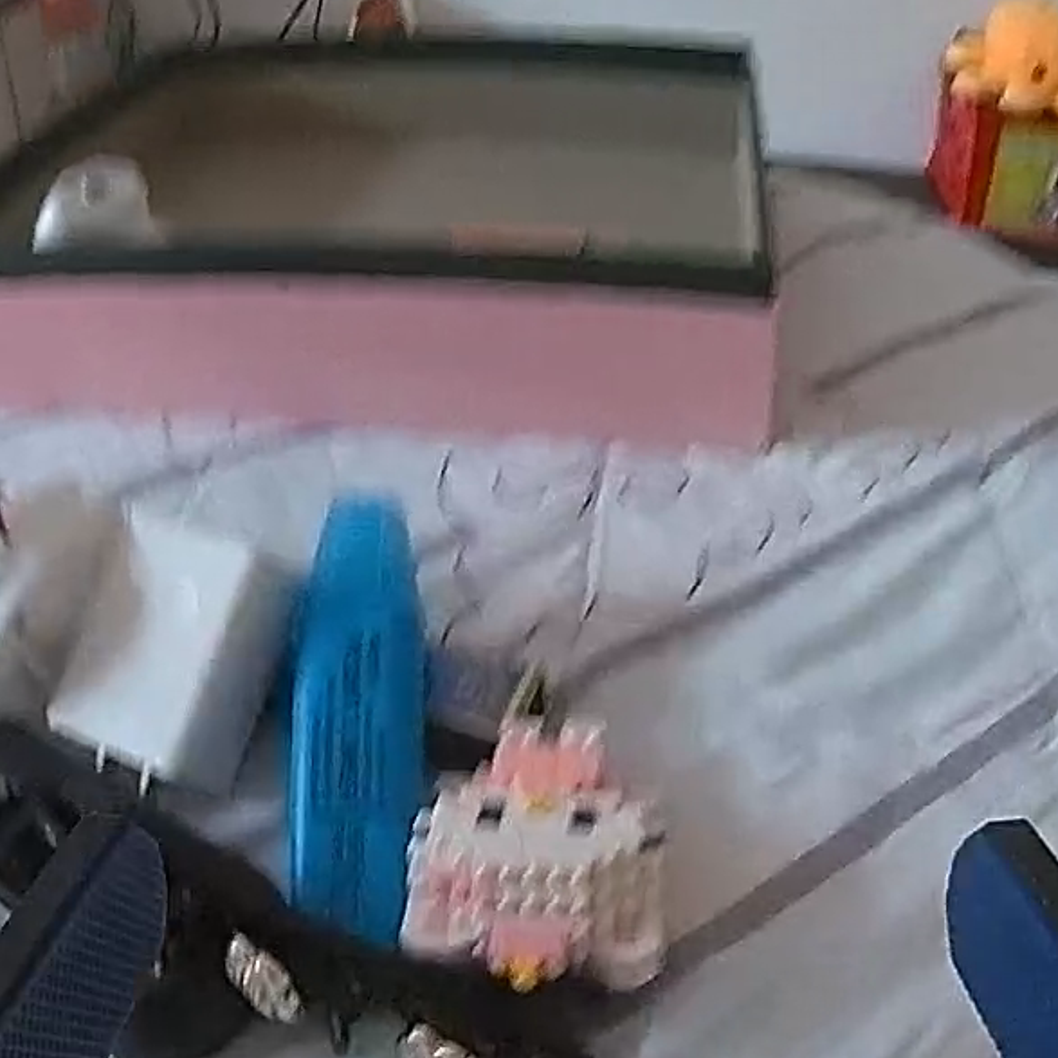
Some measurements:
Question: If I tell a helper to swap the orange plush with the white square block at pixel 193,646, in which direction would they carry the white square block at pixel 193,646 across the image, left or right?
[A] left
[B] right
Answer: B

Question: Measured horizontally, which is nearer the left border of the photo: the pink brick-built toy or the orange plush?
[A] the orange plush
[B] the pink brick-built toy
Answer: B

Question: Viewing this photo on a small screen that starts at the top and scrolls down, which of the orange plush or the pink brick-built toy comes into view first?
[A] the pink brick-built toy
[B] the orange plush
Answer: B

Question: With fake shallow focus locked on the nearest part of the scene, which of the orange plush or the pink brick-built toy would look crisper?
[A] the pink brick-built toy
[B] the orange plush
Answer: A

Question: Once the image is turned upside down by a half-turn rotation, is the pink brick-built toy on the left or right of the white square block at pixel 193,646?
[A] left
[B] right
Answer: A

Question: In a top-to-bottom list of what's in the photo, would the white square block at pixel 193,646 be placed after the orange plush?
[A] yes
[B] no
Answer: A

